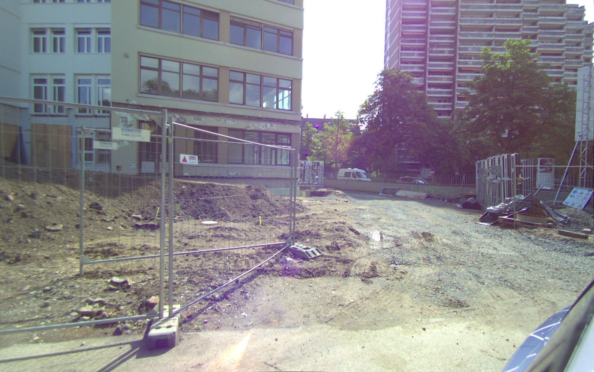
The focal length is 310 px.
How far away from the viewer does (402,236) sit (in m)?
8.43

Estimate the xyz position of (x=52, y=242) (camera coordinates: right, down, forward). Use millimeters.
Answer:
(-4469, 1081, 5713)

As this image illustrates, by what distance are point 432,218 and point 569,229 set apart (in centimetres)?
393

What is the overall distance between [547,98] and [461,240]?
57.9 feet

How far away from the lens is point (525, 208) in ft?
32.4

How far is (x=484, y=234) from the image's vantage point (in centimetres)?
878

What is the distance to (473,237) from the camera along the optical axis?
845cm

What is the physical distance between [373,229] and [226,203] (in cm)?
510

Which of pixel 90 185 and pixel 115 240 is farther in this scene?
pixel 90 185

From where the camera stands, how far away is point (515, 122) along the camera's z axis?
20644 mm

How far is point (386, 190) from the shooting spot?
92.5 feet

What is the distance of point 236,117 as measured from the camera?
22.7 meters

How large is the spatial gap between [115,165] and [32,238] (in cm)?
1523

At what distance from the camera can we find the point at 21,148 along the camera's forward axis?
83.0 feet

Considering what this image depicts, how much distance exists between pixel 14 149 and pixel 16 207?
2542cm

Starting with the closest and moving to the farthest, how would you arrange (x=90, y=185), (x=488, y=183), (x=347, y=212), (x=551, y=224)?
(x=90, y=185) → (x=551, y=224) → (x=347, y=212) → (x=488, y=183)

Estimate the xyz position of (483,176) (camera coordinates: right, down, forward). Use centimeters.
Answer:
(991, -29, 1602)

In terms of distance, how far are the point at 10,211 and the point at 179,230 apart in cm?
324

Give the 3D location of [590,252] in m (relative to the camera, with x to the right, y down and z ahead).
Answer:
(6.44, 1.46, 6.65)

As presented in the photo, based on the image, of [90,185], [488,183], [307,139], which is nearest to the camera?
[90,185]

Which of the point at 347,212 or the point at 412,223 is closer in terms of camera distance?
the point at 412,223

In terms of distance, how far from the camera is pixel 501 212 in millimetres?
10645

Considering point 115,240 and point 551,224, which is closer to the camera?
point 115,240
